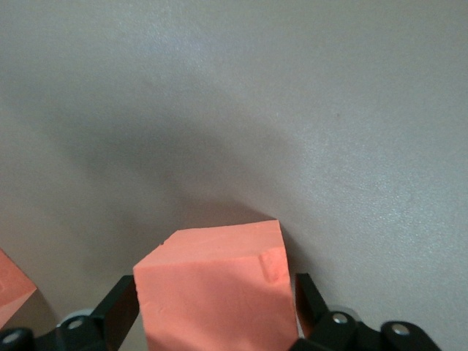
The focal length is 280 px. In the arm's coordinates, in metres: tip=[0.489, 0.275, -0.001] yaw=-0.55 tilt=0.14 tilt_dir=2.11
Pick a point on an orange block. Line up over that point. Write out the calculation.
Orange block: pixel (213, 287)
Going straight down, the gripper lands at: (216, 279)
Gap right in the picture: about 0.009 m
Gap up in the picture: about 0.020 m, ignoring height (the point only appears below the landing spot because of the viewpoint)
Picture right, in the arm's axes = (cos(yaw), sin(yaw)) = (cos(-0.55), sin(-0.55)) = (0.853, -0.523)
Picture up, in the arm's axes = (-sin(yaw), cos(yaw)) = (0.523, 0.853)
Move = gap right * picture right + gap up * picture up = 0.009 * (0.853, -0.523) + 0.020 * (0.523, 0.853) = (0.018, 0.012) m
New position = tip + move = (0.489, 0.275) + (0.018, 0.012) = (0.507, 0.287) m
Distance to move = sqrt(0.018^2 + 0.012^2) = 0.022 m
Lined up before moving (within 0.02 m)? 0.022 >= 0.02, so no
